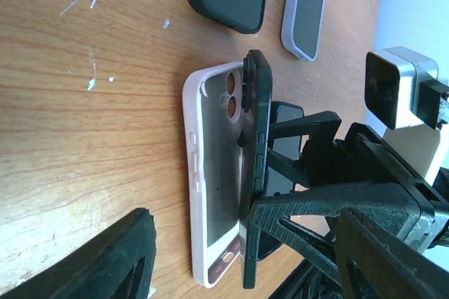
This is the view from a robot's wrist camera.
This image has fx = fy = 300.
Is the white case at column 211, row 261 rightward of where the gripper currently is?
Answer: No
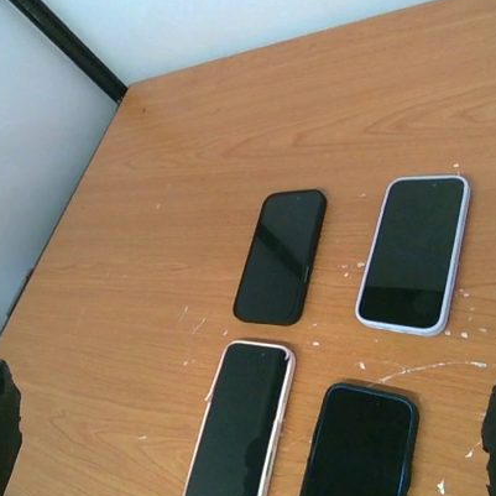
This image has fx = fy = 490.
Is the black phone at column 276, row 275 rightward of where the gripper currently is?
Answer: Yes
